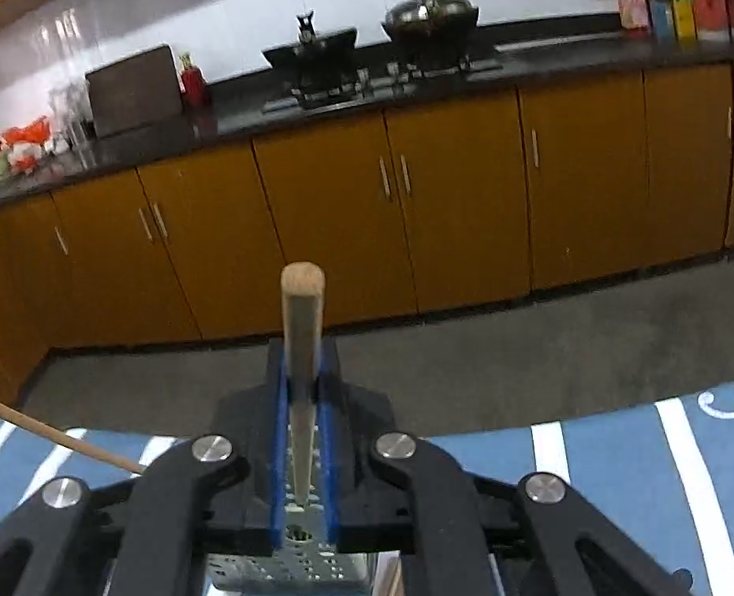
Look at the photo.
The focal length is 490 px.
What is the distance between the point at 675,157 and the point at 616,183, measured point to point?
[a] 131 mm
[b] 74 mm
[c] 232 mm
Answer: c
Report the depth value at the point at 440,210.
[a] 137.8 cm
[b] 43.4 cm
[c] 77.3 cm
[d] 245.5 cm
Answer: a
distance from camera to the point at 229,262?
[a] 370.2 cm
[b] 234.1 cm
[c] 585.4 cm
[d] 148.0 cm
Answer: d
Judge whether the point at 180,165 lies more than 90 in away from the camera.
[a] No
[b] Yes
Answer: a
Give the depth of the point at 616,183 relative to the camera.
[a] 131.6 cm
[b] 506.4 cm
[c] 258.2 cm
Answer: a
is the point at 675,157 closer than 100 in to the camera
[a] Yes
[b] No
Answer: a
